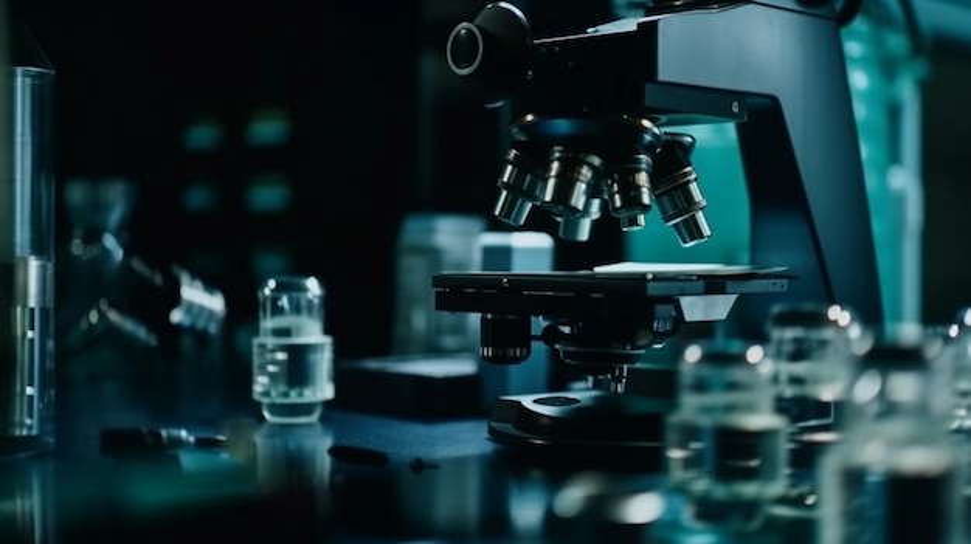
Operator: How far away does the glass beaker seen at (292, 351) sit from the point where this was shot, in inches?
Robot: 34.8 inches.
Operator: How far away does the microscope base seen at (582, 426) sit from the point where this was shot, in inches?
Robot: 30.3 inches.
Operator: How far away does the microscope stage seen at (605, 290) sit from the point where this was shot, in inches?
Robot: 28.3 inches.
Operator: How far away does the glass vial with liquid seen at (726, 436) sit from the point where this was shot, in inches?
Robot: 24.6 inches.
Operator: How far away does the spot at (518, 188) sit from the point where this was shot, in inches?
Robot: 29.5 inches.
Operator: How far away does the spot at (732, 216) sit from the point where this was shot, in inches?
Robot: 34.1 inches.
